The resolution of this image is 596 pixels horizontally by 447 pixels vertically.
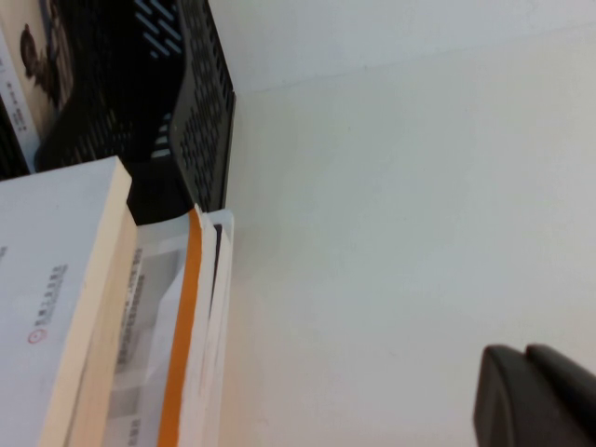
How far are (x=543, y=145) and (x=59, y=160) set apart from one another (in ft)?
1.131

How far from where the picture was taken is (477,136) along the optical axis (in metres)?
0.447

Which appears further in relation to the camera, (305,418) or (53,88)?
(53,88)

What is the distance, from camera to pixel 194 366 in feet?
0.768

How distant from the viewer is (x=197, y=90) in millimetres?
419

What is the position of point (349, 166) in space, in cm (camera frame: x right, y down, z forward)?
(4.8, -5.2, 45.1)

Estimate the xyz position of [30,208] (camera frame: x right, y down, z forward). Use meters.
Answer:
(-0.126, -0.011, 0.274)

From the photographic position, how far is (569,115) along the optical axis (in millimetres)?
444

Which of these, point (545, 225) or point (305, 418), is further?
point (545, 225)

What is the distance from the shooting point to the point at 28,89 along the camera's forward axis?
380 millimetres

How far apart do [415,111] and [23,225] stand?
1.129 feet

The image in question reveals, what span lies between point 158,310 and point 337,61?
390 millimetres

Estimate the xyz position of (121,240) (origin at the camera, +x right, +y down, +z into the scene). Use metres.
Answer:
(-0.083, 0.005, 0.275)

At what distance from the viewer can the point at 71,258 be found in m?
0.237

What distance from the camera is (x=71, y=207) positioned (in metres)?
0.267

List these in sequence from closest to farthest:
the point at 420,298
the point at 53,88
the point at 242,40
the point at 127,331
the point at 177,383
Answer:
1. the point at 177,383
2. the point at 127,331
3. the point at 420,298
4. the point at 53,88
5. the point at 242,40

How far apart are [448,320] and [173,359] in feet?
0.531

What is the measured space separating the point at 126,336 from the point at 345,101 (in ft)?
1.149

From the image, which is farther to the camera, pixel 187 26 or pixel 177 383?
pixel 187 26

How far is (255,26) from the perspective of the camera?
1.797 ft

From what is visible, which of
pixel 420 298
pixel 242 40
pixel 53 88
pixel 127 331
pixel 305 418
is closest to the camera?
pixel 127 331

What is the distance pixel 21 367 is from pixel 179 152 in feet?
0.583

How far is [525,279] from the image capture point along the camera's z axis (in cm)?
33.0
